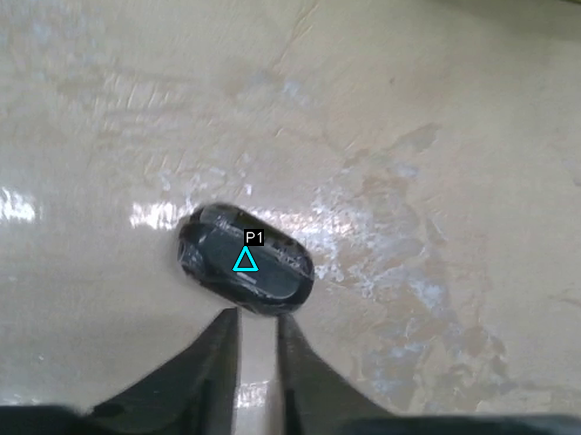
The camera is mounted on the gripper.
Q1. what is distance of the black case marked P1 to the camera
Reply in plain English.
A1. 7.9in, roughly.

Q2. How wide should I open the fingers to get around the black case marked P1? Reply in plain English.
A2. Approximately 1.5in.

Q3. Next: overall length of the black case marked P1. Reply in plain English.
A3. Probably 2.6in.

